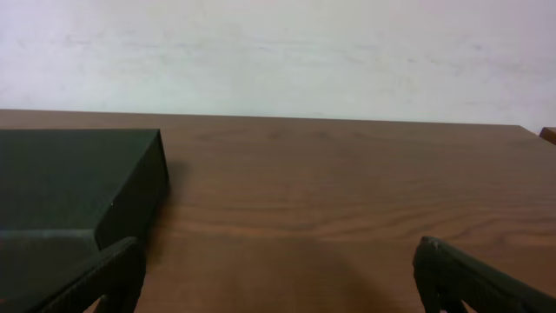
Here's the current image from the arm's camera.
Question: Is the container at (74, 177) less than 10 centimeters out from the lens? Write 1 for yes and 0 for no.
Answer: 0

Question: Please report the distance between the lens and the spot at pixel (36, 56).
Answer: 56.8 centimeters

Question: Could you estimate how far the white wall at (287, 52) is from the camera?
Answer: 55.7 centimeters

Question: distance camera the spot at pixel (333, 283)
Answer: 27.2 centimeters

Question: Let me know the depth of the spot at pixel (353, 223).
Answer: 34.1 centimeters

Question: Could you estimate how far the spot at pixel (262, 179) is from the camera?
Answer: 41.6 centimeters

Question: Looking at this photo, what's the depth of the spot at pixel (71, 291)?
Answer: 6.5 centimeters

